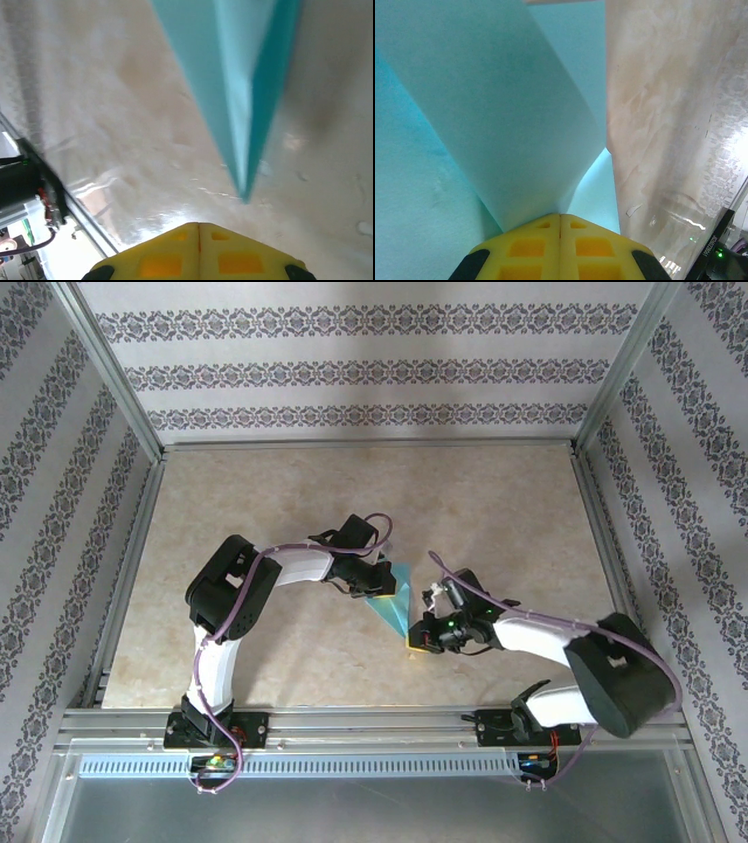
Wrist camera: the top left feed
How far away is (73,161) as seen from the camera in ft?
0.931

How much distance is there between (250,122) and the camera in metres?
0.088

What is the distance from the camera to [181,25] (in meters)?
0.111

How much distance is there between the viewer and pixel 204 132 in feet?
0.390

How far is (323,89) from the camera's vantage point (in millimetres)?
75

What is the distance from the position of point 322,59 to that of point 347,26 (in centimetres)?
1.0

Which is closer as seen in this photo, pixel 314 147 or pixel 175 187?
pixel 314 147

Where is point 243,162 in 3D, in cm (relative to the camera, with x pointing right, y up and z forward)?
(2.1, -0.8, 9.7)

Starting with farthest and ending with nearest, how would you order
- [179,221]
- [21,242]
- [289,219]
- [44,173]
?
[21,242] > [44,173] > [179,221] > [289,219]

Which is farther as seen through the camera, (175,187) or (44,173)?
(44,173)

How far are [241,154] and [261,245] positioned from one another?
33 mm

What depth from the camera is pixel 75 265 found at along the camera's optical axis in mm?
430

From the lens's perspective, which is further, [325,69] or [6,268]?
[6,268]

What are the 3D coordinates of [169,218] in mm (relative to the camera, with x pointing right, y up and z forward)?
(-10, -47, 164)

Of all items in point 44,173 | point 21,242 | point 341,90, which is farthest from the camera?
point 21,242

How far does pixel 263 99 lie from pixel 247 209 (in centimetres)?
5.1

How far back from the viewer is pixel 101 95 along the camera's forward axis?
0.615 feet

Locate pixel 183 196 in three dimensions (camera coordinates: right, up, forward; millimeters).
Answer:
(-2, -30, 146)

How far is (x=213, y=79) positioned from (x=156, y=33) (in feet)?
0.131

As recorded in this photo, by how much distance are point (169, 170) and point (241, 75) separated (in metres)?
0.073

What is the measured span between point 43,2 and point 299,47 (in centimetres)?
22.6

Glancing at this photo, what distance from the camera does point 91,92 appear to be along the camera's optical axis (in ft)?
0.654

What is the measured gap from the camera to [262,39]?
8.4 cm
